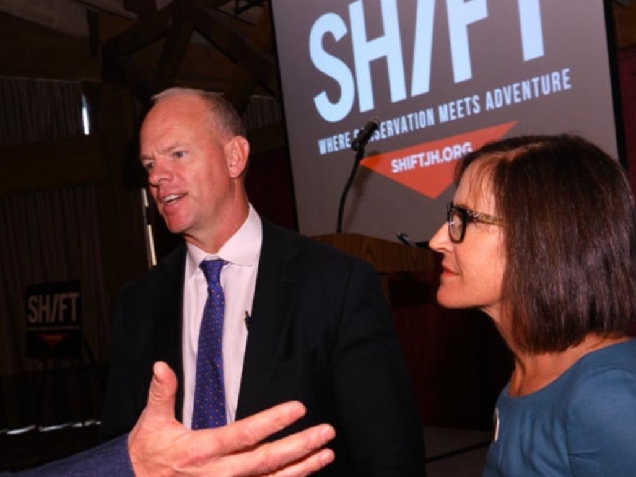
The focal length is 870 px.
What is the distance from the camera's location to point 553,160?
1618 millimetres

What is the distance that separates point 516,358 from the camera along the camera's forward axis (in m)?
1.79

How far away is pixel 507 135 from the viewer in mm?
3731

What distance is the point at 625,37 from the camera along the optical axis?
17.3 feet

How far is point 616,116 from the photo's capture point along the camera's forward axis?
3.37 m

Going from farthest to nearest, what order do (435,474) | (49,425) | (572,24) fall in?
1. (49,425)
2. (435,474)
3. (572,24)

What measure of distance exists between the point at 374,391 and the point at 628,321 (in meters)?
0.69

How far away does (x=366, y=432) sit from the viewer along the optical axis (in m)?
2.08

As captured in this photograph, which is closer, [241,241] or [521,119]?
[241,241]

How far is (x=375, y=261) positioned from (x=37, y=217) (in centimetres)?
817

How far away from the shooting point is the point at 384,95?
420cm

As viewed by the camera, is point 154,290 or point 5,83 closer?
point 154,290

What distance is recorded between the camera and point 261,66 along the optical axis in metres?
6.09

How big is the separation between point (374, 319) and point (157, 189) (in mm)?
729

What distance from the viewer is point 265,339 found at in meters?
2.15

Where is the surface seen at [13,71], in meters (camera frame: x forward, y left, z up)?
(9.01, 3.21, 1.76)

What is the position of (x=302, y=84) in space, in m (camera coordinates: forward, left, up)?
(4.72, 0.09, 0.83)

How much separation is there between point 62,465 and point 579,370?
0.86 meters

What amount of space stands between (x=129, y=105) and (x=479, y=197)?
7.35 meters

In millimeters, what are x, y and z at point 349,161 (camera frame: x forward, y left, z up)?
(4384, -155, 385)

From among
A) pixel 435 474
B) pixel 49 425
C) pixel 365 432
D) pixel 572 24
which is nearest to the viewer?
pixel 365 432

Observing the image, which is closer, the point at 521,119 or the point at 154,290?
the point at 154,290

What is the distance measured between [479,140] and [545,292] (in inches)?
89.8
